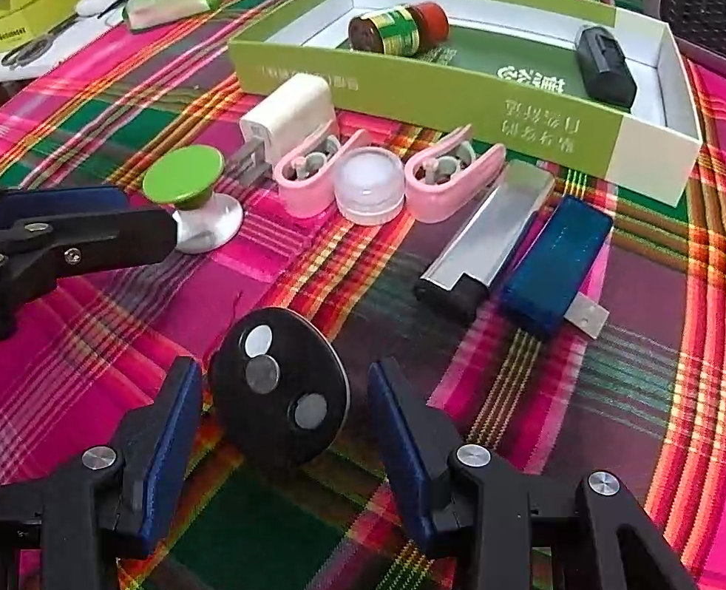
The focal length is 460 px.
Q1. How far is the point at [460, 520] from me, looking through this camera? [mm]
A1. 73 mm

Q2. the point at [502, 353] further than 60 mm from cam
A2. yes

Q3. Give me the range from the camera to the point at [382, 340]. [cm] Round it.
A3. 14 cm

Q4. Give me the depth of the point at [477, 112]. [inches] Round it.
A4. 7 in

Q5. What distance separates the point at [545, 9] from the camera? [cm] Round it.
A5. 24 cm

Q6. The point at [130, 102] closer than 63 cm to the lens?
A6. yes

